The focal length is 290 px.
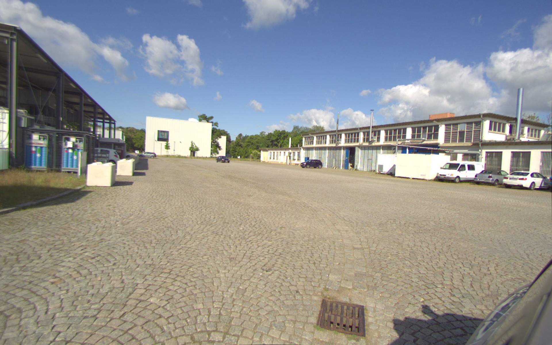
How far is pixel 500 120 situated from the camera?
32.3m

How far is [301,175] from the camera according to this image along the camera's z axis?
26181 millimetres

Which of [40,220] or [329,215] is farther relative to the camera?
[329,215]

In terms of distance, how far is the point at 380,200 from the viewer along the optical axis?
10729 mm

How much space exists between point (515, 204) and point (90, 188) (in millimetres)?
16401

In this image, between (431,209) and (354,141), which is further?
(354,141)

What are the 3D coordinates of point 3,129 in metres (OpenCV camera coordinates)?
(-13.47, -1.90, 14.32)

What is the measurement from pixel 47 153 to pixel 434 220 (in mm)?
18085

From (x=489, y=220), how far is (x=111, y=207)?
9.75 meters

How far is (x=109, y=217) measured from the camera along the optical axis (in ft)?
19.8

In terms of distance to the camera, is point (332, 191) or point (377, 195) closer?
point (377, 195)

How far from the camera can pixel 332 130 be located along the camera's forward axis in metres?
56.9

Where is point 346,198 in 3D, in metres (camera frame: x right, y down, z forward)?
(2.90, 1.11, 11.20)

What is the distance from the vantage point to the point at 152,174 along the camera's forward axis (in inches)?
751

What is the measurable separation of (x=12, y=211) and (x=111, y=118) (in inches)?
1969

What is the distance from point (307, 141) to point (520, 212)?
5975cm

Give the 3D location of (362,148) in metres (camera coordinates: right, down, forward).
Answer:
(15.68, -3.53, 49.73)

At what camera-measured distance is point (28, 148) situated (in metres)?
14.8

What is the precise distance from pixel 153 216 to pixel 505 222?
872cm

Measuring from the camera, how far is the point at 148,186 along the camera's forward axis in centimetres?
1204

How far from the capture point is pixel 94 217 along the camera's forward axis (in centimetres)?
598

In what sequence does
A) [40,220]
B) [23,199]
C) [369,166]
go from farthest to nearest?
[369,166] > [23,199] > [40,220]

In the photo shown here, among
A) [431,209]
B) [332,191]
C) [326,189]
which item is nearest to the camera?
[431,209]
